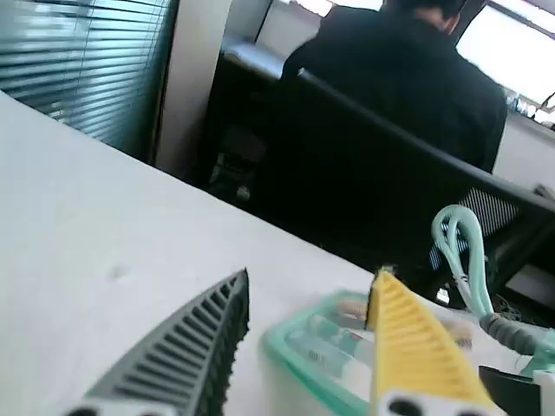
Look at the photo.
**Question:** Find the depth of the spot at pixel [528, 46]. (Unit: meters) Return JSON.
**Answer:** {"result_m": 2.108}

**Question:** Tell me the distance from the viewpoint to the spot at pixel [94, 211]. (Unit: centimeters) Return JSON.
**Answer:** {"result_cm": 44.6}

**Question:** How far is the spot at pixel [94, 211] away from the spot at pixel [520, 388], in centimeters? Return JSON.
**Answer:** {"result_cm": 42.4}

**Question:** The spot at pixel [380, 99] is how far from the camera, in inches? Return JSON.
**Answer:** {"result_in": 30.4}

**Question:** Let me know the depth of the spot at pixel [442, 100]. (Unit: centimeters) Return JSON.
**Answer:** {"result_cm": 76.0}

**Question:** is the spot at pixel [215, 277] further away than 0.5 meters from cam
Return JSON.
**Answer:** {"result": false}

